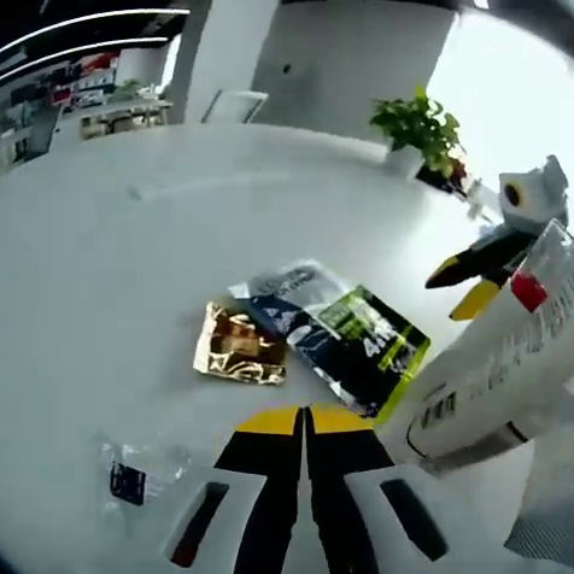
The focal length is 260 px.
Any idea how far the slimmer white tube located at 488,440 is from the potted plant located at 422,123?
[a] 38.5 centimeters
[b] 60.0 centimeters
[c] 145.5 centimeters
[d] 93.4 centimeters
Answer: d
Need depth of the gold sachet located at 240,343 from the camera.
[a] 17.7 centimeters
[b] 6.3 centimeters
[c] 10.6 centimeters
Answer: a
Camera distance of the potted plant located at 422,123?
[a] 33.4 centimeters
[b] 64.7 centimeters
Answer: b
8.6 centimeters wide hole, the gold sachet located at 240,343 pass or not
[a] Yes
[b] No
Answer: a
